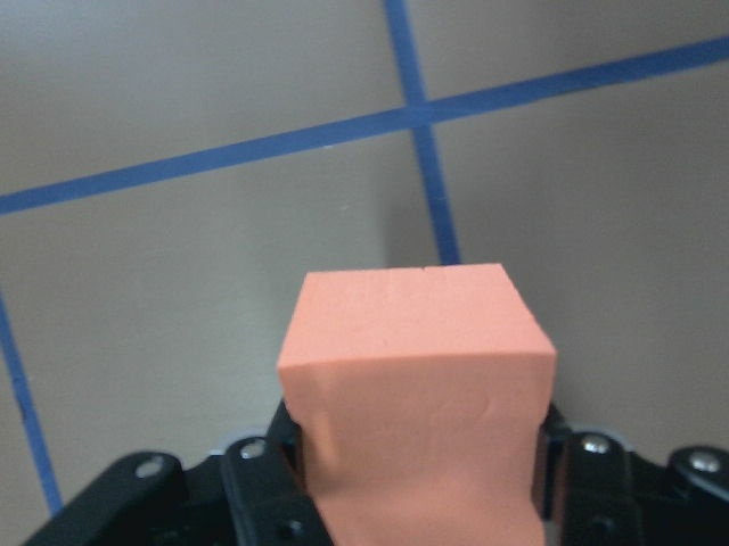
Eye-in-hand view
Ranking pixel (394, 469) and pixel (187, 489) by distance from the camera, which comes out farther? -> pixel (394, 469)
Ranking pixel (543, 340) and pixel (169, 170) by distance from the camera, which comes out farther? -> pixel (169, 170)
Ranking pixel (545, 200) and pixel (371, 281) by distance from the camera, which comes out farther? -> pixel (545, 200)
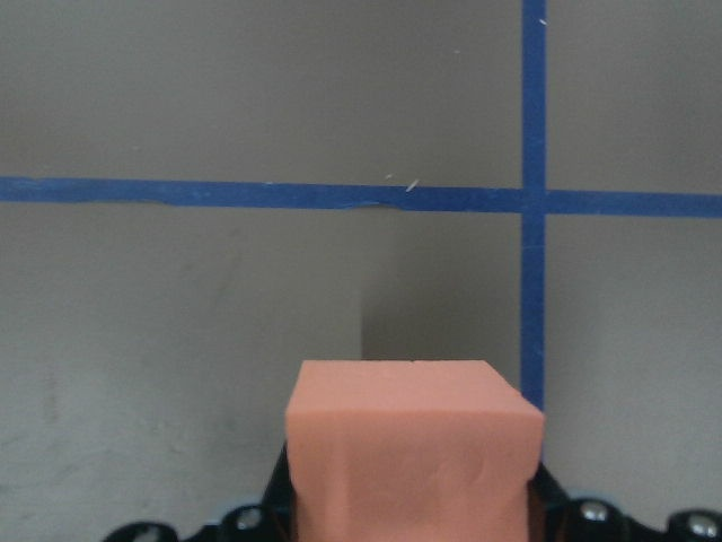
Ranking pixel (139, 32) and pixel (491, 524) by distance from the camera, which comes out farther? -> pixel (139, 32)
